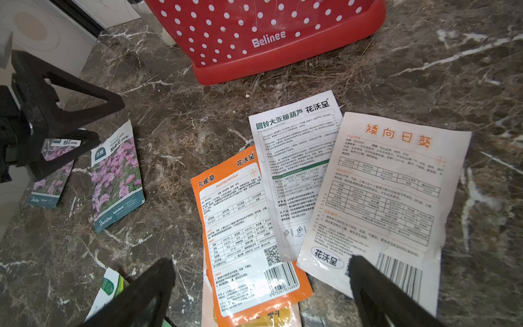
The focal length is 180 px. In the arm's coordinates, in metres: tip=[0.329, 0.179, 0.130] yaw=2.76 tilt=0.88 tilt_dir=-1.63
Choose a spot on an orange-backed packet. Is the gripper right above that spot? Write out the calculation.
Orange-backed packet: at (257, 285)
Spot straight below the gripper: (298, 250)
Offset right in the picture ≈ -0.045 m
Offset up in the picture ≈ -0.032 m
Picture right, in the arm's axes = (cos(yaw), sin(yaw)) = (cos(2.76), sin(2.76)) = (-0.928, 0.372)
Picture up, in the arm's axes = (-sin(yaw), cos(yaw)) = (-0.372, -0.928)
Move = offset right · picture right + offset up · picture up = -0.045 · (-0.928, 0.372) + (-0.032) · (-0.372, -0.928) = (0.054, 0.013) m
New position = tip + move = (0.329, 0.179) + (0.054, 0.013) = (0.383, 0.192) m
Length of the move = √(0.054² + 0.013²) = 0.056 m
Lined up (within 0.02 m)? 0.056 ≥ 0.02, so no
